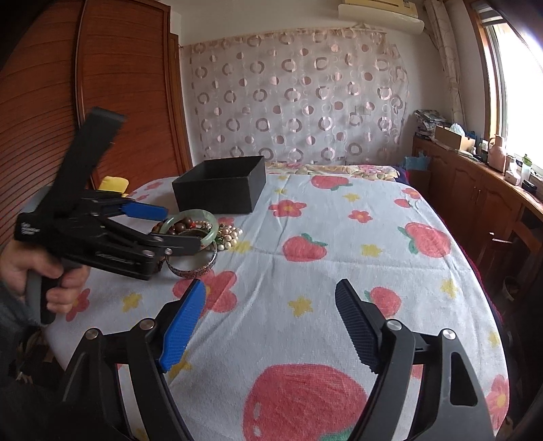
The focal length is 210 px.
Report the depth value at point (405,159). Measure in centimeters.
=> 143.1 centimeters, roughly.
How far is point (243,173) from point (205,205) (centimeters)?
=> 11.9 centimeters
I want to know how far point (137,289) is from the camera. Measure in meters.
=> Its depth is about 0.188 meters.
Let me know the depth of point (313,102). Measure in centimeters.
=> Looks like 175.2 centimeters.
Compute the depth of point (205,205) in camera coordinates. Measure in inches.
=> Estimated at 12.1 inches.
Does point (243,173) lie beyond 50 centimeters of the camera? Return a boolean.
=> False
